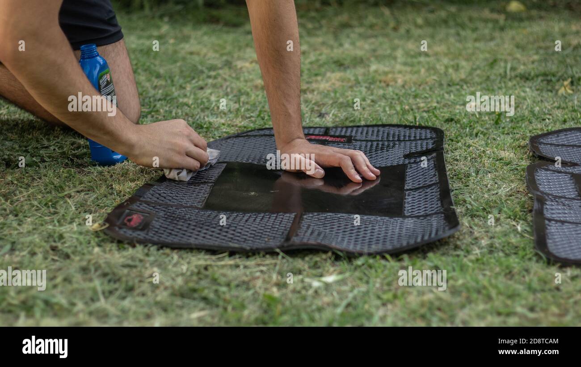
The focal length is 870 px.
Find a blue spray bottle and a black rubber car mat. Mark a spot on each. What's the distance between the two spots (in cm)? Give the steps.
Blue spray bottle: at (107, 91), depth: about 161.7 cm
Black rubber car mat: at (302, 197), depth: about 142.5 cm
Gap in the image plane: about 40.8 cm
Depth gap = 161.7 - 142.5 = 19.2 cm
Distance = sqrt(gap in the image plane^2 + depth gap^2) = sqrt(40.8^2 + 19.2^2) = 45.1 cm
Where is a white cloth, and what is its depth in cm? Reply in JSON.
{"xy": [189, 172], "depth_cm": 150.4}
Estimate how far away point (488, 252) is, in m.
1.28
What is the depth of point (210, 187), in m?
1.48
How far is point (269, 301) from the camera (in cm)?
118.4
